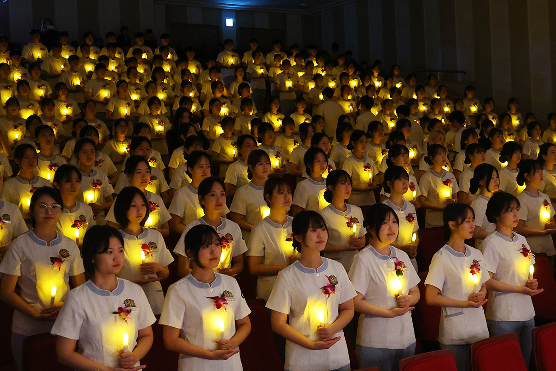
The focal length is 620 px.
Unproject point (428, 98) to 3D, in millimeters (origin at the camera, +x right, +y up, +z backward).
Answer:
(2636, 1523, -10781)

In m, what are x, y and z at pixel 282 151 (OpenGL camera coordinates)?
(0.06, 0.40, -7.16)

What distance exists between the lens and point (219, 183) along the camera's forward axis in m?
3.86

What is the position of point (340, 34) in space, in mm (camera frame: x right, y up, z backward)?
(1621, 3895, -15883)

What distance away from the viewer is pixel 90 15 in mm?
13344

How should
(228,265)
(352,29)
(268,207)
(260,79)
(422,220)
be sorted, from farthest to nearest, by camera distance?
(352,29) → (260,79) → (422,220) → (268,207) → (228,265)

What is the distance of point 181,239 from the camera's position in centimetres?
365

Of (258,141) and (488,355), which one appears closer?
(488,355)

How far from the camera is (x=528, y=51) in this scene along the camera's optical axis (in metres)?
11.7

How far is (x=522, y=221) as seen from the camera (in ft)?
16.3

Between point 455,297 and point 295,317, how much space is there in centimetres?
99

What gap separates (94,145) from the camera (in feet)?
18.2

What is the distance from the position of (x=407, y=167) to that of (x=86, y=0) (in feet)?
32.4

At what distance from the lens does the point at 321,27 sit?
53.8 ft

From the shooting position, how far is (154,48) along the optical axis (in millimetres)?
12180

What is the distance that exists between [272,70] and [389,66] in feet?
16.5

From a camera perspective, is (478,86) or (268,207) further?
(478,86)

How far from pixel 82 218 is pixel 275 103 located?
13.7 ft

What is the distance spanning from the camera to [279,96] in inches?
388

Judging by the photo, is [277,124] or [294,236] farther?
[277,124]

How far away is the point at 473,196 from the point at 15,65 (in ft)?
22.1

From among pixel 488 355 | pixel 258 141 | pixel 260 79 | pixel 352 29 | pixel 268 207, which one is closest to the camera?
pixel 488 355

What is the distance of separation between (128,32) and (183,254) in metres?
10.8
